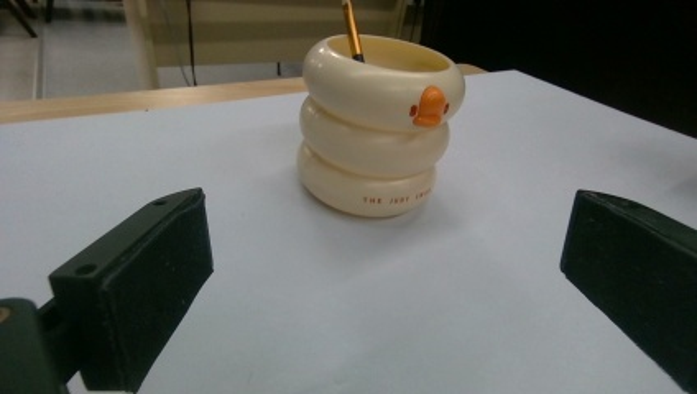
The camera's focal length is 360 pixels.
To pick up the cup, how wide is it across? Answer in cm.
9.8 centimeters.
